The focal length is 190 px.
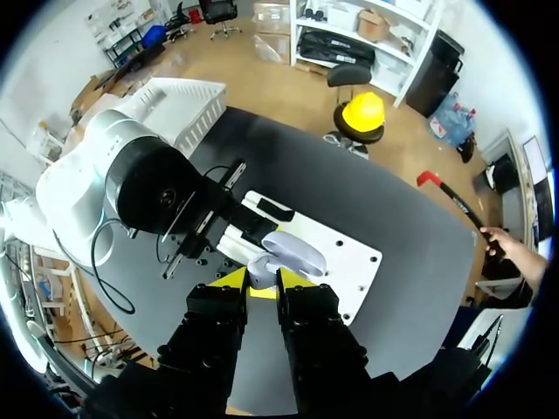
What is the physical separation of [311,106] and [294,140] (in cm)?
122.1

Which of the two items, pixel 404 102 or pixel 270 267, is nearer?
pixel 270 267

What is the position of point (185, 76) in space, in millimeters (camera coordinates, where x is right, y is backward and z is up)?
(-988, -1646, 1503)

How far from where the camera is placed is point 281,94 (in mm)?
1426

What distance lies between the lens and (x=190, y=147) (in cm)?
39.3

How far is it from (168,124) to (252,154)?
0.952ft

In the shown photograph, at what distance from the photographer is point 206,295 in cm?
7.8

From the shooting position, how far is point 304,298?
0.261ft

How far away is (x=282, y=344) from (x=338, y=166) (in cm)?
38.2

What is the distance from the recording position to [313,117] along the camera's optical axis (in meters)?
1.335

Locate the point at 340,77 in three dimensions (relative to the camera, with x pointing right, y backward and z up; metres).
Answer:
(0.382, -0.773, 0.679)

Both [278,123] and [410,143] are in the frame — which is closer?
[278,123]

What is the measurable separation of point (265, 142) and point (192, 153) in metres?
0.176

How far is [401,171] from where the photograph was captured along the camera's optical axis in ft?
3.749

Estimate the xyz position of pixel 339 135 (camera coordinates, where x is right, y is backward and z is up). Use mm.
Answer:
(522, -1244, 502)

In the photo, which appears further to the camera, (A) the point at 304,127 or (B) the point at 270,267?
(A) the point at 304,127

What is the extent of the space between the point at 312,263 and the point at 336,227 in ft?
0.795

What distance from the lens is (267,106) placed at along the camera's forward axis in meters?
1.392

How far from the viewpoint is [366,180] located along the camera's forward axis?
1.180 feet

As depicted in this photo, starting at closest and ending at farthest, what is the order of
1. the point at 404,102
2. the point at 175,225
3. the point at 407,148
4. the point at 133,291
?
the point at 175,225 < the point at 133,291 < the point at 407,148 < the point at 404,102

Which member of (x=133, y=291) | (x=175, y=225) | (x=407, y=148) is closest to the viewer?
(x=175, y=225)

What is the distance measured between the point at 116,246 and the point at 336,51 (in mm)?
2043

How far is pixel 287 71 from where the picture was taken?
5.015ft
